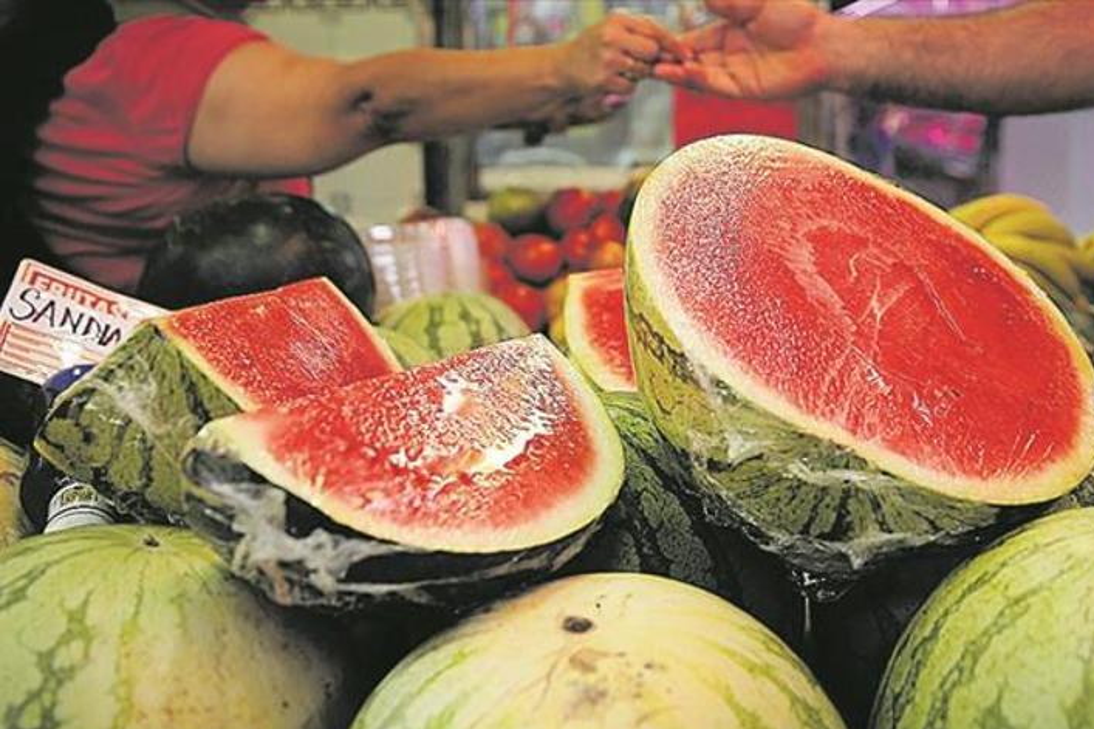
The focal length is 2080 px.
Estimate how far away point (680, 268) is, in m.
1.102
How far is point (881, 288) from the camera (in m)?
1.117
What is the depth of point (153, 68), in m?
2.390
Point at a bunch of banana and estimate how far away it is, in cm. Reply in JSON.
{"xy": [1032, 243], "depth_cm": 266.6}
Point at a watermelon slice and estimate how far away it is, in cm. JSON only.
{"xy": [845, 355], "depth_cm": 107.9}
